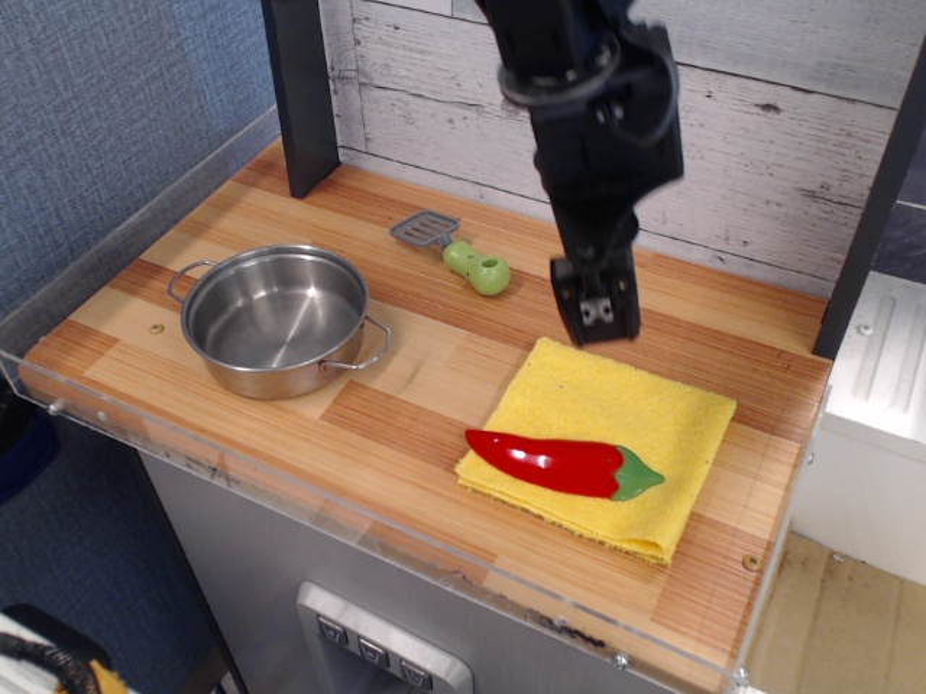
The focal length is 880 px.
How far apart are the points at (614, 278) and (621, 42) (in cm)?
7.7
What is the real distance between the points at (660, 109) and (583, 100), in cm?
2.7
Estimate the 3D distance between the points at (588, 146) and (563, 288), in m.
0.049
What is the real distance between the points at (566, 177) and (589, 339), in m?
0.070
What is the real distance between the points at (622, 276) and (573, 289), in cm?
1.8
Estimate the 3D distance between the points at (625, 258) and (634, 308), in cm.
2.2
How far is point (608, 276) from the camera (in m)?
0.303
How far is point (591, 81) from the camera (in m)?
0.271
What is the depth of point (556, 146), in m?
0.293
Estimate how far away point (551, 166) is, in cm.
30.0
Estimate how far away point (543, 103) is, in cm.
27.4
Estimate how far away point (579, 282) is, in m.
0.306
